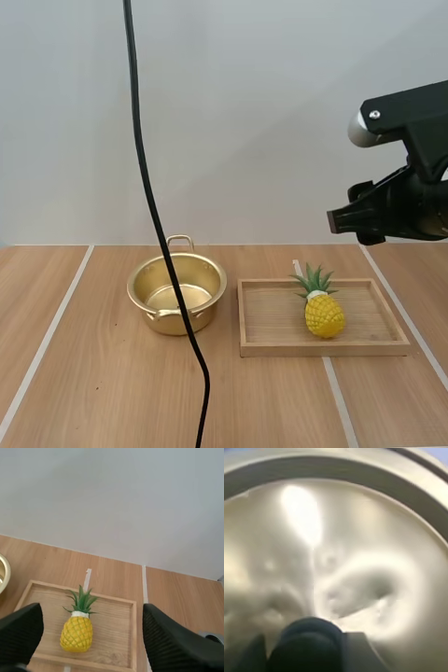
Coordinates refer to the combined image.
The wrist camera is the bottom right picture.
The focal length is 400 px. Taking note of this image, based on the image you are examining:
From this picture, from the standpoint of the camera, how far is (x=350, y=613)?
0.485 ft

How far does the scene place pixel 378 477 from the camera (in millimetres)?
146

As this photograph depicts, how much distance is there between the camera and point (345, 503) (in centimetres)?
14.9

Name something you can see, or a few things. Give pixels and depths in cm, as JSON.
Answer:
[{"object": "gold lid", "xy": [307, 582], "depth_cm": 14.8}]

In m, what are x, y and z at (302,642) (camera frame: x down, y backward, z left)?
(0.025, -0.124, 0.010)

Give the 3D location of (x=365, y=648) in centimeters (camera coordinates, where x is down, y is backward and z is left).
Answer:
(2.5, -11.1, -0.8)

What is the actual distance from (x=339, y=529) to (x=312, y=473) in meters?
0.023

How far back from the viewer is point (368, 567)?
148 millimetres

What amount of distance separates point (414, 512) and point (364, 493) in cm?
2.0

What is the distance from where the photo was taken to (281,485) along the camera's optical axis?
150mm

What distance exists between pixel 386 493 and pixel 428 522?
0.019 m

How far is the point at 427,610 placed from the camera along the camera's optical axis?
0.483 ft

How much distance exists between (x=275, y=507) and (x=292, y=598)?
1.33 inches

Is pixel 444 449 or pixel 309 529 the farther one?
pixel 444 449

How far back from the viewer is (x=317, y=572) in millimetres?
148

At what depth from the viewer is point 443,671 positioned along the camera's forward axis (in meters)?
0.146

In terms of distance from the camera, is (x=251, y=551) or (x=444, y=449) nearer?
(x=251, y=551)
